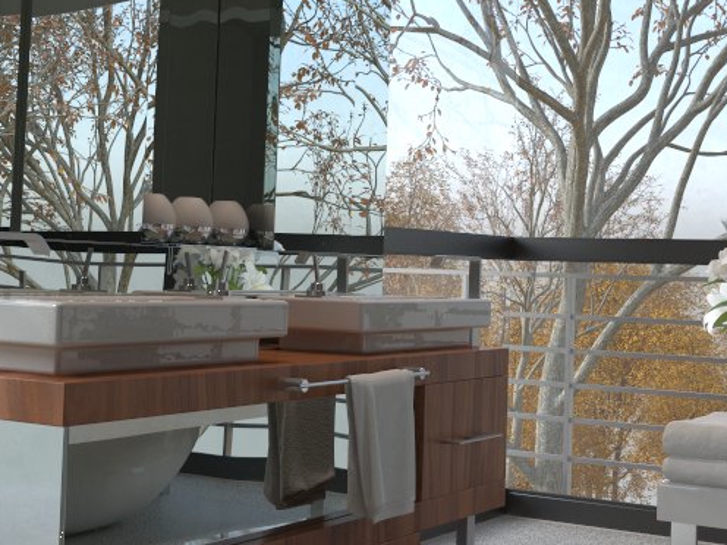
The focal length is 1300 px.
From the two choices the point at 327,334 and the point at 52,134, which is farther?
the point at 327,334

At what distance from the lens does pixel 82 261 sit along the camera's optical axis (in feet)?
10.3

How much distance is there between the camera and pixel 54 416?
98.1 inches

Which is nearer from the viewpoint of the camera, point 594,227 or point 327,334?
point 327,334

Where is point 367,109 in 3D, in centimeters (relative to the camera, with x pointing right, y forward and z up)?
(1, 417, 53)

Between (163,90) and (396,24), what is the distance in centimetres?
303

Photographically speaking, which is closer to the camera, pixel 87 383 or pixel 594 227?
pixel 87 383

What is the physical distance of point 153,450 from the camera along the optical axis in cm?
276

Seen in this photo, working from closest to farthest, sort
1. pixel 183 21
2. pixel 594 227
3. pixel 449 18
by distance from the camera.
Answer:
1. pixel 183 21
2. pixel 449 18
3. pixel 594 227

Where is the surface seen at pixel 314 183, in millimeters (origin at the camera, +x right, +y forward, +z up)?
(-147, 3906, 267)

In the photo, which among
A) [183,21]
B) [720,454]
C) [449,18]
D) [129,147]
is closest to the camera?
[720,454]

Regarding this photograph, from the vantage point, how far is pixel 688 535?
276cm

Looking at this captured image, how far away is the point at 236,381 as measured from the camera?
291 centimetres

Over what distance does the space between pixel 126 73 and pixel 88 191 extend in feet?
1.05

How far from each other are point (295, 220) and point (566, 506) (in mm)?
1826

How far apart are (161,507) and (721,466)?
1.17 m

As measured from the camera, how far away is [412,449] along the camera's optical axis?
11.1ft

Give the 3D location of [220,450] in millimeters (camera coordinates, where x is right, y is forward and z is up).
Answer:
(-317, 2949, -395)

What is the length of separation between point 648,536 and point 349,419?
6.52 feet

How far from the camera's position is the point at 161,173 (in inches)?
145

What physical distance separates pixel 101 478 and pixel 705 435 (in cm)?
124

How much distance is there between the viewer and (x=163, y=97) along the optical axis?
12.1 feet

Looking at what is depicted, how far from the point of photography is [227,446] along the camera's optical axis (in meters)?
2.97
